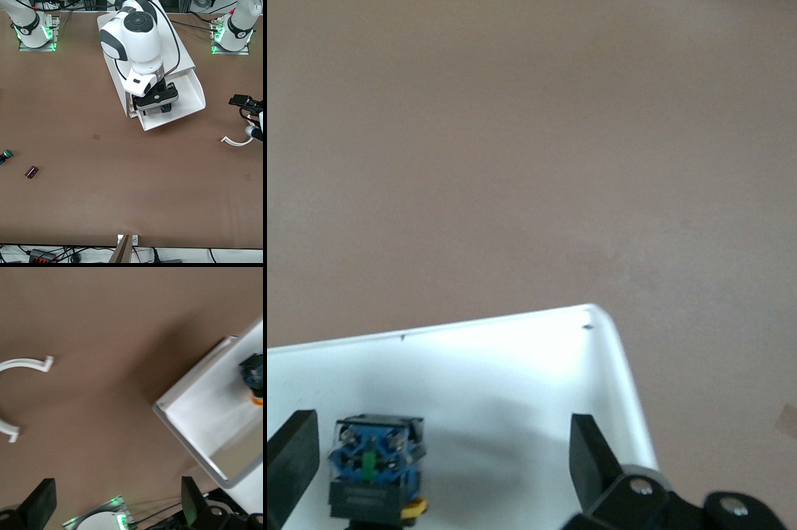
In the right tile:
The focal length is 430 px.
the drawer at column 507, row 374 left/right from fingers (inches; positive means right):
1.0
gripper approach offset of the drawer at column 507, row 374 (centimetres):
4.3
